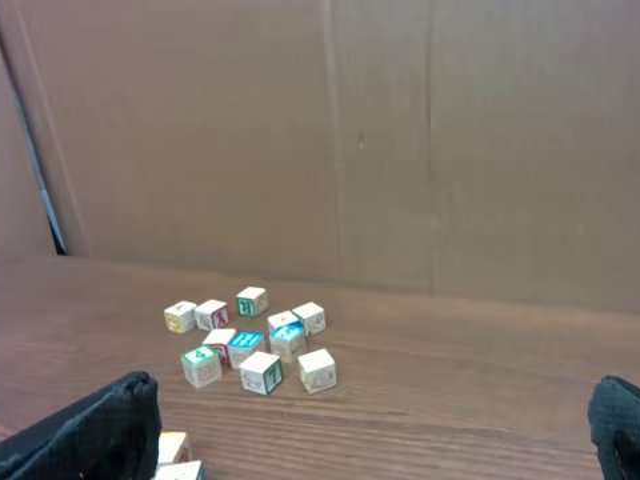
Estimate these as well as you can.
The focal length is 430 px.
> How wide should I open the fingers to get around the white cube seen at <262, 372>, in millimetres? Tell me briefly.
The white cube seen at <262, 372> is roughly 43 millimetres across.
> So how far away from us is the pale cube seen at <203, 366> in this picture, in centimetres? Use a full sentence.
In this image, the depth of the pale cube seen at <203, 366> is roughly 46.0 centimetres.
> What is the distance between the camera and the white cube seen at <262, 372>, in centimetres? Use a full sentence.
The white cube seen at <262, 372> lies at roughly 43.4 centimetres from the camera.
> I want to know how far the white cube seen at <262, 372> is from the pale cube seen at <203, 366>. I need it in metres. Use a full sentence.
Going straight from the white cube seen at <262, 372> to the pale cube seen at <203, 366> covers 0.075 metres.
